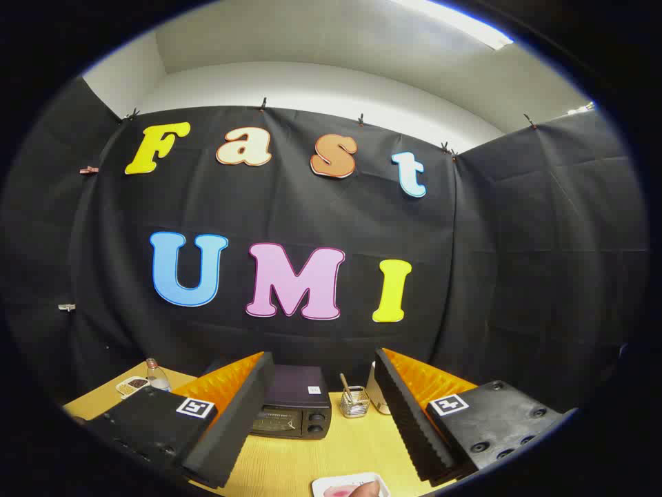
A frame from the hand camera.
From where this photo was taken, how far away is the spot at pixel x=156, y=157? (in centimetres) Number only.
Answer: 67.0
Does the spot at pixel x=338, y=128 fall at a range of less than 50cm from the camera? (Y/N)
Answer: N
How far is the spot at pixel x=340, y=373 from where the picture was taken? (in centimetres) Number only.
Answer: 74.8
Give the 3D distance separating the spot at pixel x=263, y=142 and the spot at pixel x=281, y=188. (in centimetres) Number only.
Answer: 26.3
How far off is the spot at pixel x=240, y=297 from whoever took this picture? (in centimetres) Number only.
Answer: 70.8
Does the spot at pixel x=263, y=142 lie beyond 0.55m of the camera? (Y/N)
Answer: Y
